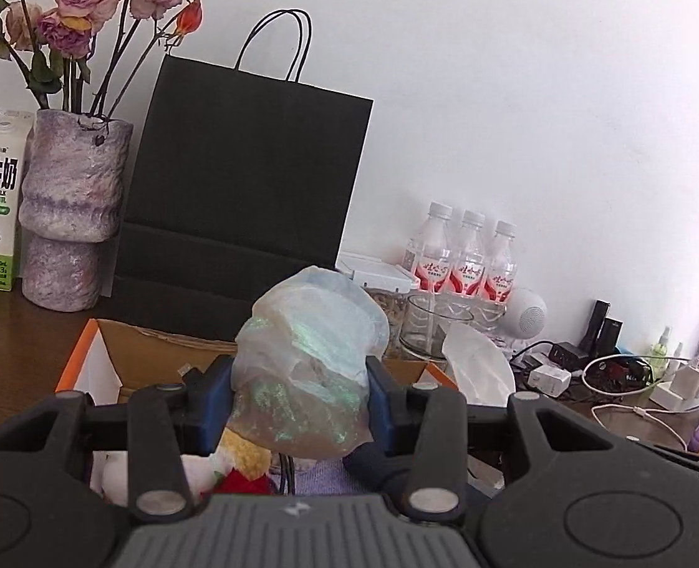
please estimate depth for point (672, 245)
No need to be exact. By my estimate, point (672, 245) is 34 inches from the camera.
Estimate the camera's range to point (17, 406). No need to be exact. The camera is separated from point (17, 406) by 12 inches.
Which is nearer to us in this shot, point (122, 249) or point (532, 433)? Of point (122, 249) and point (532, 433), nearest the camera position is point (532, 433).
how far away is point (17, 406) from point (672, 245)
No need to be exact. The Euclidean distance from point (672, 245) to point (17, 406) measures 45 inches.
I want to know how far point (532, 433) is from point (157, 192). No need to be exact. A string stretched from point (532, 433) to point (157, 192) would measure 19 inches.
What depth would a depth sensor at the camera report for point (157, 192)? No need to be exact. The estimated depth of point (157, 192) from the camera is 19 inches.
